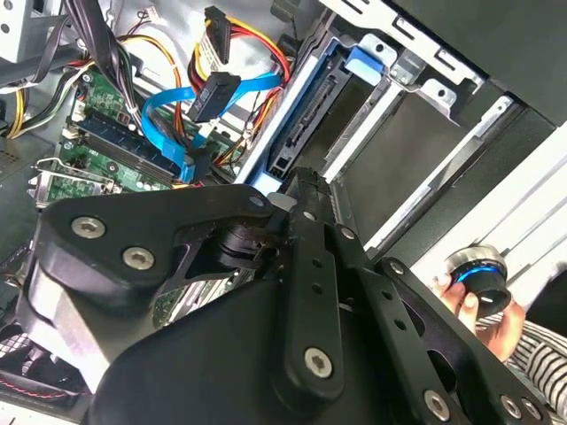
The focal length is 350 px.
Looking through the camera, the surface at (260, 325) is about 73 mm away.
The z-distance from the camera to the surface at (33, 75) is 223 mm.
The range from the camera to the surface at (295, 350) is 63 mm.
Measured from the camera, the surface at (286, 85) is 224 mm away.
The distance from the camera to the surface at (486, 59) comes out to 137 mm.
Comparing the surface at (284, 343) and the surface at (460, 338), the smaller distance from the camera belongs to the surface at (284, 343).
